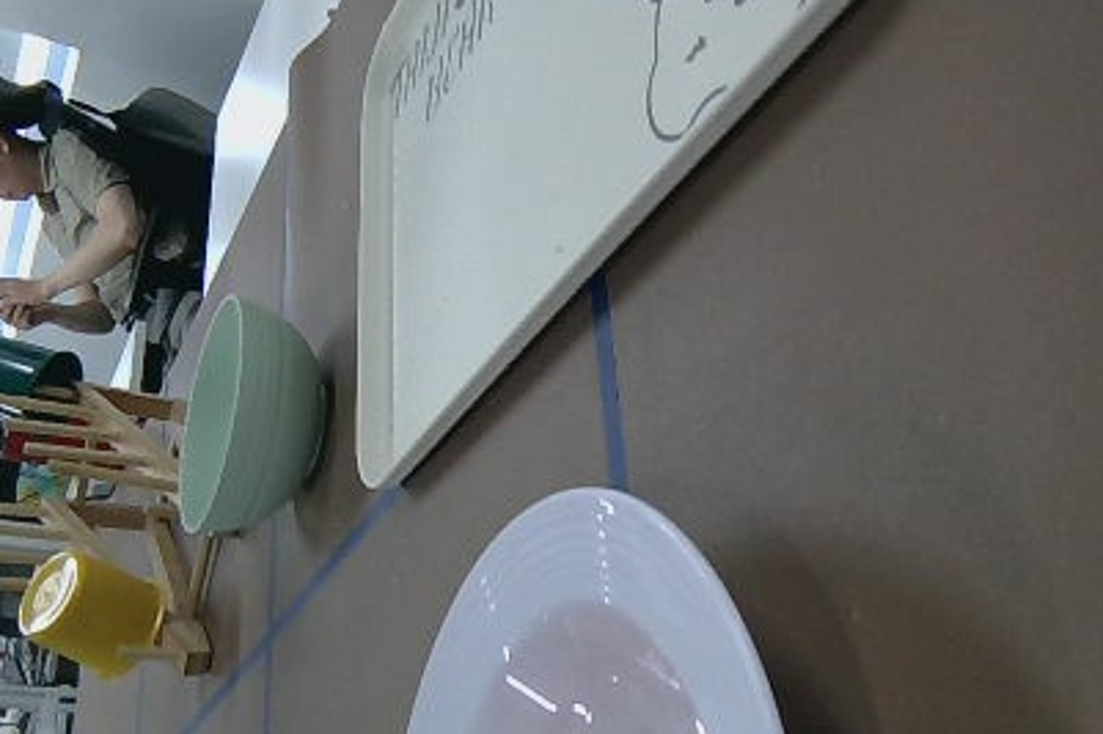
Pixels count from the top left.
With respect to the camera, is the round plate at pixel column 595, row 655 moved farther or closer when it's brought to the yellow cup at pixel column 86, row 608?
farther
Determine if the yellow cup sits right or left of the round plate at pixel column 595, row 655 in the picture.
left
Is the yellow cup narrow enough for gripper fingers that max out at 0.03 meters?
no
